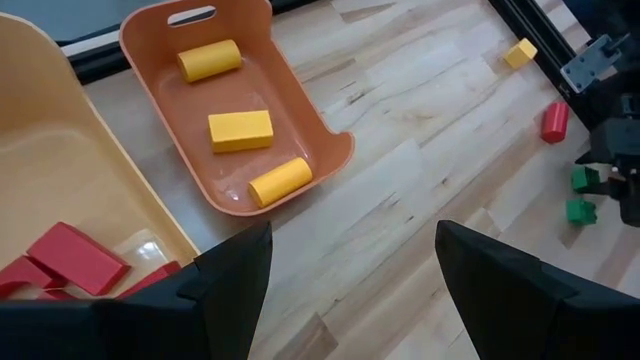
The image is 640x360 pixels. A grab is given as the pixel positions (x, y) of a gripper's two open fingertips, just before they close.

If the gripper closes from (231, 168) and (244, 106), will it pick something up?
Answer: Yes

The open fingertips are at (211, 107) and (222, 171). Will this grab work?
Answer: Yes

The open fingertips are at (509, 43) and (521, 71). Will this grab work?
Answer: Yes

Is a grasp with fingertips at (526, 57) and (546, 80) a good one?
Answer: No

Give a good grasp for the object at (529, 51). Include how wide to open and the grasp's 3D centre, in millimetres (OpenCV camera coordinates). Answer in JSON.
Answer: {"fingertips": [[505, 45], [525, 68]], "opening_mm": 52, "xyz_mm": [321, -210, 535]}

